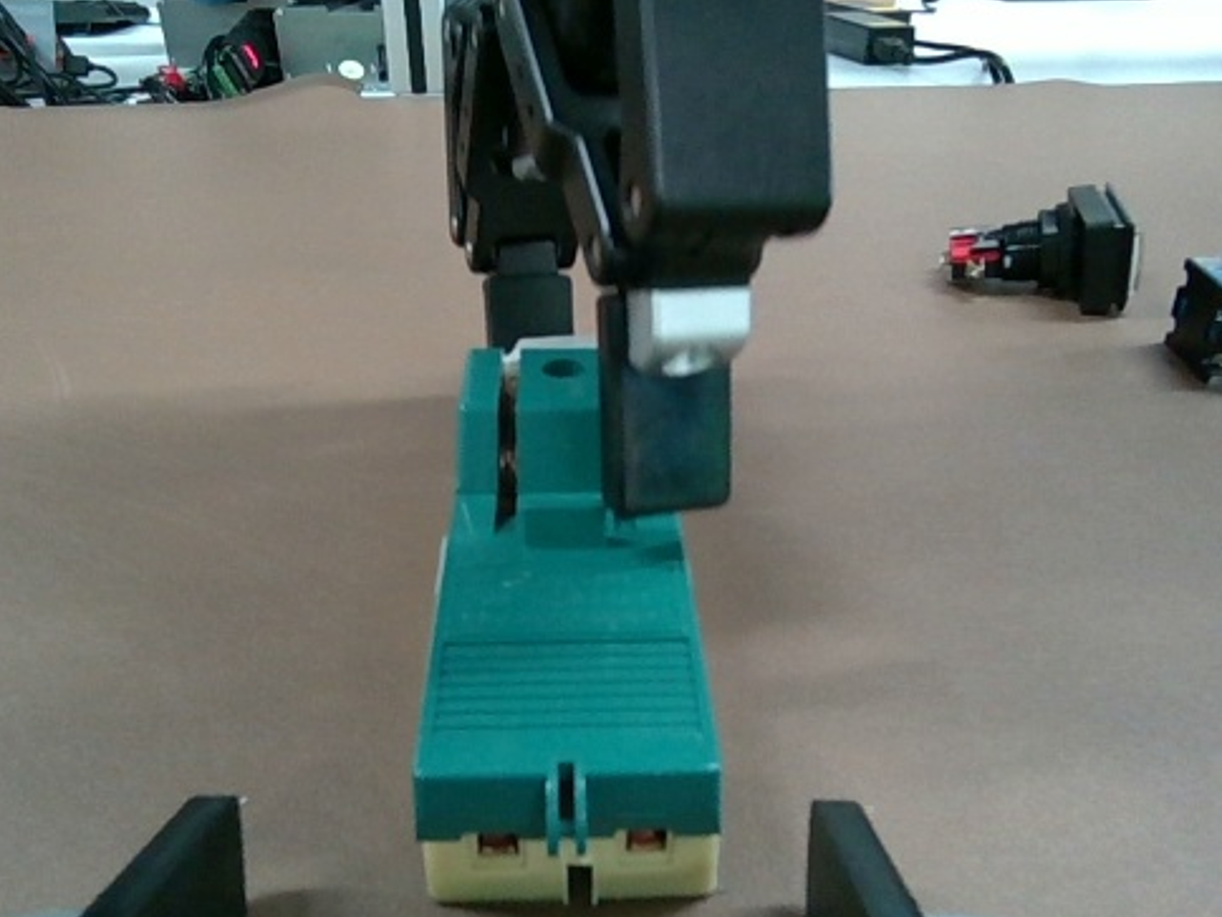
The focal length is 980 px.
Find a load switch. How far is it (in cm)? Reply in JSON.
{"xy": [569, 708], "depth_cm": 14.3}
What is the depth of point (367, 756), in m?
0.174
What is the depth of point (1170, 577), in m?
0.217
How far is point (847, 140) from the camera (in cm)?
56.9
